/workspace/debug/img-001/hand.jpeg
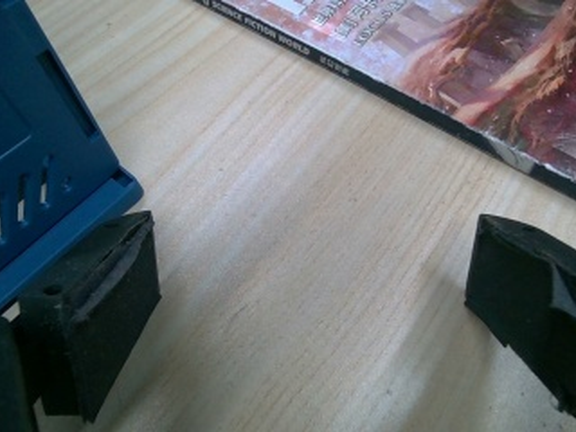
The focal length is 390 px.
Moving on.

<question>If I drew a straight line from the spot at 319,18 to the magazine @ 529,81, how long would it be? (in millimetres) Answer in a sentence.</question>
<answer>Going straight from the spot at 319,18 to the magazine @ 529,81 covers 78 millimeters.</answer>
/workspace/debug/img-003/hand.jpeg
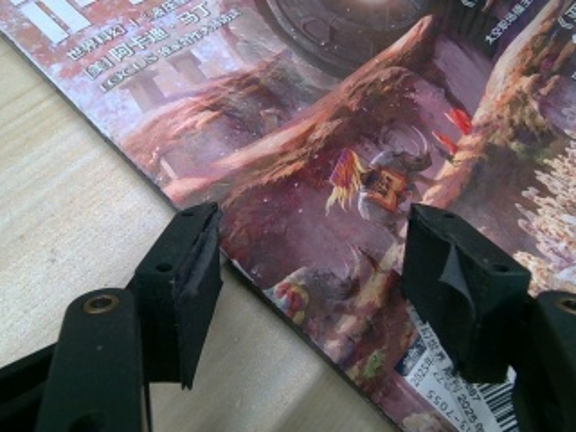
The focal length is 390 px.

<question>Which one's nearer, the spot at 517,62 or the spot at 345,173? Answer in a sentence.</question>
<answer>Between the spot at 517,62 and the spot at 345,173, the lens is nearest to the spot at 345,173.</answer>
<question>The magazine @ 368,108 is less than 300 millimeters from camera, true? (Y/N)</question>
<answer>Y</answer>
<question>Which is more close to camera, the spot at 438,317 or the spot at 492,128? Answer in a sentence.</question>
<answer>Of the spot at 438,317 and the spot at 492,128, the shallower in depth is the spot at 438,317.</answer>
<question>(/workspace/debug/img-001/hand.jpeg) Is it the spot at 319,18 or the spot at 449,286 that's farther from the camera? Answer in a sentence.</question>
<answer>Depth comparison of the spot at 319,18 and the spot at 449,286: the farther is the spot at 319,18.</answer>
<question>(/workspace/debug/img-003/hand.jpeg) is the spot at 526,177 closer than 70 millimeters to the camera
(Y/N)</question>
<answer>N</answer>
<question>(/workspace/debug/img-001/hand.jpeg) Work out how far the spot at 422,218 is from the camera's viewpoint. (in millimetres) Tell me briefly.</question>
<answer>The spot at 422,218 is at a depth of 117 millimeters.</answer>
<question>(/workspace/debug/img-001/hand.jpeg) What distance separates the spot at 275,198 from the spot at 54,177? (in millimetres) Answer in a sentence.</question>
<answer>A straight line from the spot at 275,198 to the spot at 54,177 would be 59 millimeters long.</answer>
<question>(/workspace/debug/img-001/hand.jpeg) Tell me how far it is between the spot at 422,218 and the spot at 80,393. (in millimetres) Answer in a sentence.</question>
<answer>Taking depth into account, the spot at 422,218 and the spot at 80,393 are 96 millimeters apart.</answer>
